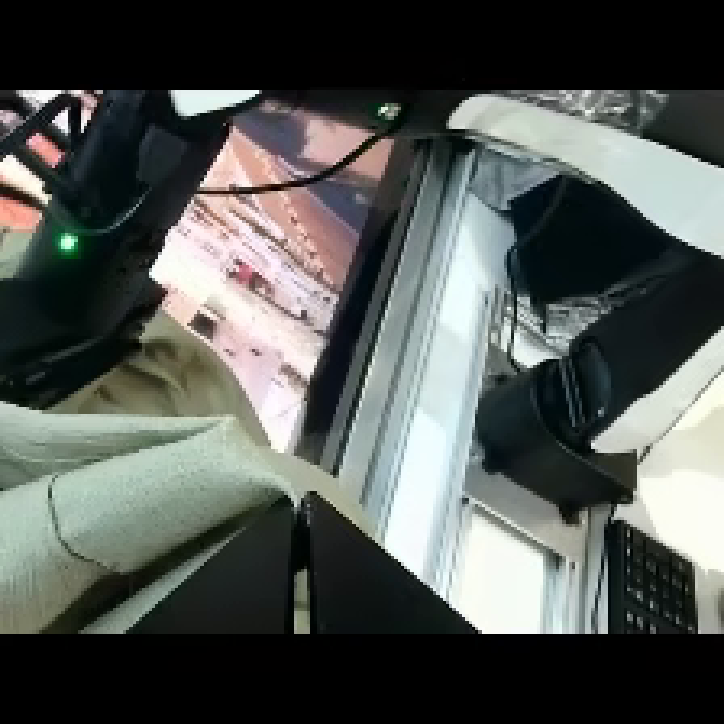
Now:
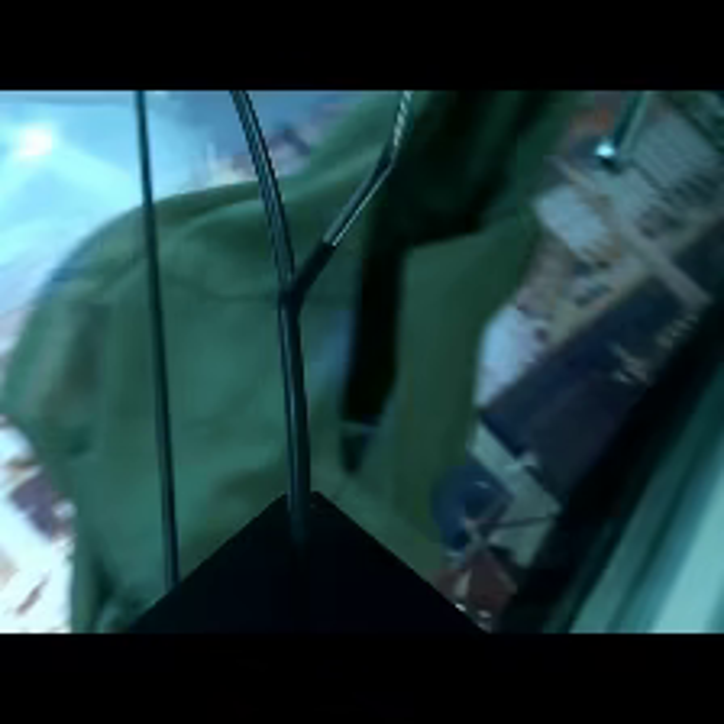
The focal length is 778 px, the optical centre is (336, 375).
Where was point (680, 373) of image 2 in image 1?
[350, 320]
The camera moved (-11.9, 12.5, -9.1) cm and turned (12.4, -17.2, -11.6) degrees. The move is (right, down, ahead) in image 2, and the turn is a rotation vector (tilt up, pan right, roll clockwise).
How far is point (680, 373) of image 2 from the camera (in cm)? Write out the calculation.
In image 1: (350, 320)
Lens distortion: small
Without the rotation = (350, 320) rotated by (-12.4, 17.2, 11.6) degrees = (587, 520)
Shift in y = 520 - 373 = 147 px
Pixels from centre = 520 - 375 = 145 px
Depth = (focal length · move down - pixels from centre · move ahead) / shift = (778 · 12.5 - 145 · (-9.1)) / 147 = (9725 - (-1319.5)) / 147 = 11044.5 / 147 = 75.1 cm
